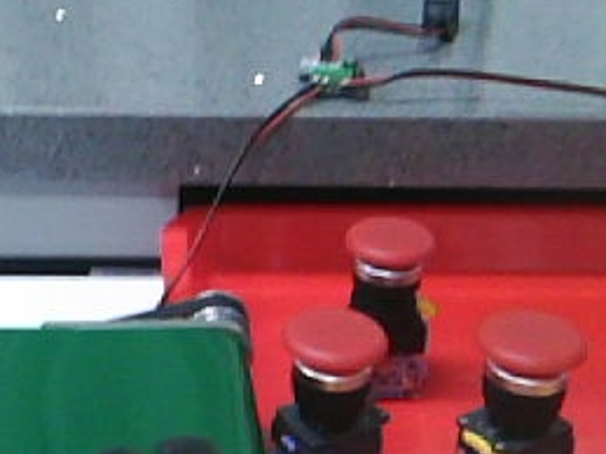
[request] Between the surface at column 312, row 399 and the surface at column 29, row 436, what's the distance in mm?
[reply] 108
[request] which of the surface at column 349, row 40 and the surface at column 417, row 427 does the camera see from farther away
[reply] surface at column 349, row 40
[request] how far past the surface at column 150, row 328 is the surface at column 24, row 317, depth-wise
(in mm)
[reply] 140
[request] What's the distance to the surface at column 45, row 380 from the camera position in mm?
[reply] 402
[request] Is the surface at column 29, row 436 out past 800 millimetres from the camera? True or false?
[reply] false
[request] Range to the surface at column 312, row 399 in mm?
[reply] 429
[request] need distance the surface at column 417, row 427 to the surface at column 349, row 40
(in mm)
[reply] 269
